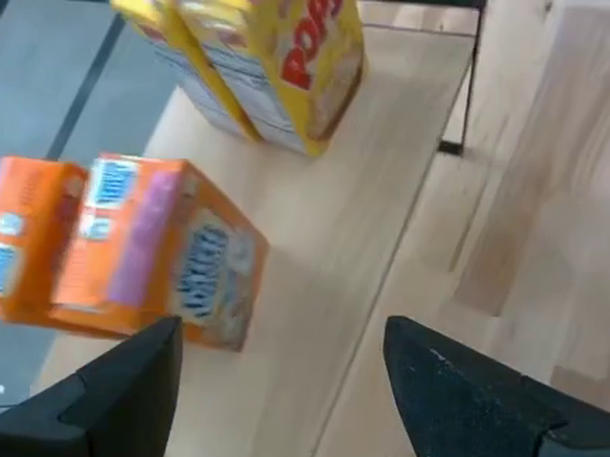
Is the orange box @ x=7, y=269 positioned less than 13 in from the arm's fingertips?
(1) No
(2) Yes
2
